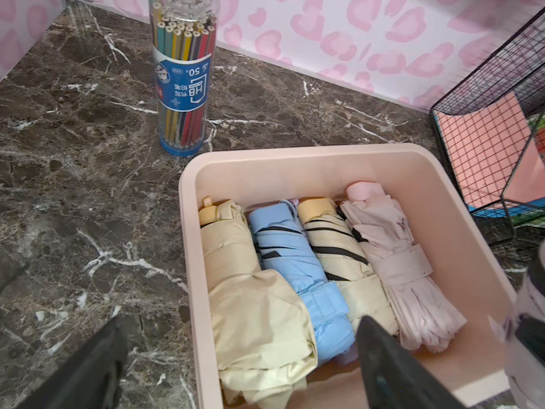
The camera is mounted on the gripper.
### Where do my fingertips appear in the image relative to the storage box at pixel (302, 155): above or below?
Below

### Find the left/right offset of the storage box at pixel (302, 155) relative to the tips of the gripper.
Right: 61 millimetres

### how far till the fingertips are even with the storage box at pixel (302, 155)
187 millimetres

